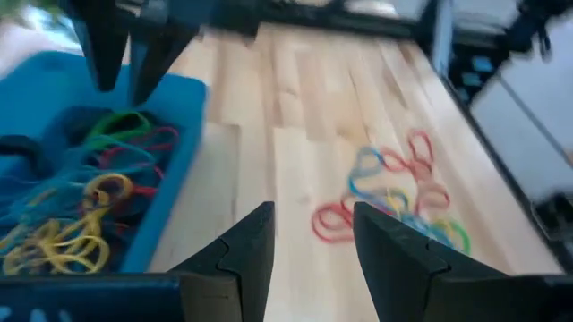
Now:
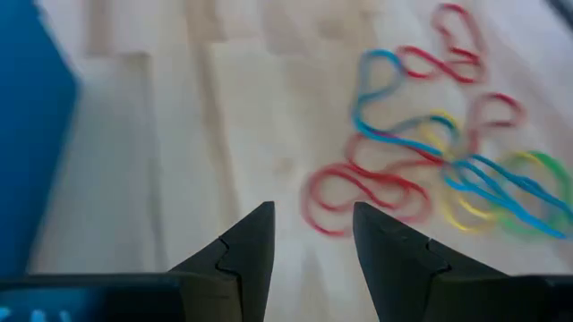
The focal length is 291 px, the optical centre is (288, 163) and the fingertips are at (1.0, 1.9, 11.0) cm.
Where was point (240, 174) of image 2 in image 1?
[280, 200]
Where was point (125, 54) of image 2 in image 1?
[227, 124]
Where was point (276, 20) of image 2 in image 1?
[314, 120]
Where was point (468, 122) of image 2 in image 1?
[416, 200]
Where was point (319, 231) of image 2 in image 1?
[321, 238]
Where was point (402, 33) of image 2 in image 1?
[386, 143]
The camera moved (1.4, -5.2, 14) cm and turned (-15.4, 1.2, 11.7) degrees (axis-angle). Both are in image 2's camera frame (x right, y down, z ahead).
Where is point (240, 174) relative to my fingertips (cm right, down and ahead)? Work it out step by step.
Same point in image 1: (280, 200)
Lens distortion: small
Corrected for the turn = (280, 200) rotated by (15.4, -1.2, -11.7) degrees = (274, 123)
Disparity in y = 123 − 174 = -51 px
Pixels from centre = 123 − 163 = -40 px
Depth = (focal length × move down − pixels from centre × move ahead) / disparity = (291 × (-5.2) − (-40) × 14) / (-51) = (-1513.2 − (-560)) / (-51) = -953.2 / (-51) = 18.7 cm
Right of the camera = (x − centre x) × depth / focal length = (240 − 288) × 18.7 / 291 = -3.1 cm
Down from the camera = (y − centre y) × depth / focal length = (174 − 163) × 18.7 / 291 = 0.7 cm
Offset = (right, down, depth) − fingertips = (-3.1, 0.7, 18.7) − (1.0, 1.9, 11.0) = (-4.1, -1.2, 7.7) cm
Between the fingers? no
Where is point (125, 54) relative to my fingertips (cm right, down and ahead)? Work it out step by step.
Same point in image 1: (227, 124)
Lens distortion: small
Corrected for the turn = (227, 124) rotated by (15.4, -1.2, -11.7) degrees = (201, 55)
Disparity in x = 201 − 125 = 76 px
Pixels from centre = 201 − 288 = -87 px
Depth = (focal length × move right − pixels from centre × move ahead) / disparity = (291 × 1.4 − (-87) × 14) / 76 = (407.4 − (-1218)) / 76 = 1625.4 / 76 = 21.4 cm
Right of the camera ≈ -12.1 cm
Down from the camera ≈ -8.2 cm
Offset = (right, down, depth) − fingertips = (-12.1, -8.2, 21.4) − (1.0, 1.9, 11.0) = (-13.1, -10.1, 10.4) cm
Between the fingers? no
